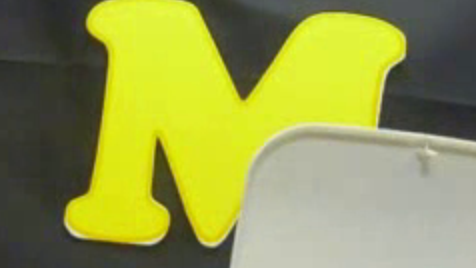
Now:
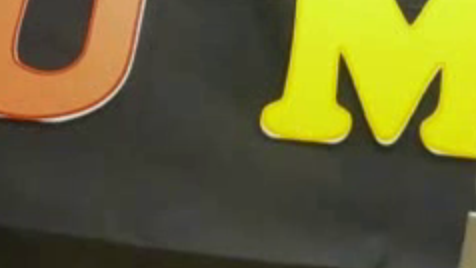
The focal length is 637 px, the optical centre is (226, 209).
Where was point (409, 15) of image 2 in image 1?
[242, 87]
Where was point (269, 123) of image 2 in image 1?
[74, 220]
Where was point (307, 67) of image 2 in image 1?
[117, 154]
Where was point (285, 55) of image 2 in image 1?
[93, 139]
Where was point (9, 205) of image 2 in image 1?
out of view
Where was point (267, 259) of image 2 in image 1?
out of view
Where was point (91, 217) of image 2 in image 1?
out of view
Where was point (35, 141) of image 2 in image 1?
out of view
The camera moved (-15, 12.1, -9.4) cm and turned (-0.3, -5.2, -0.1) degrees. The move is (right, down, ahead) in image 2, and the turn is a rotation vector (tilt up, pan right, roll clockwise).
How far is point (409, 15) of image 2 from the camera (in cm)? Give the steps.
Match in image 1: (242, 87)
Lens distortion: too large to triangulate
Depth ≈ 73.9 cm
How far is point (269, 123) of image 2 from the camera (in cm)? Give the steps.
Match in image 1: (74, 220)
Lens distortion: too large to triangulate
Depth ≈ 73.6 cm
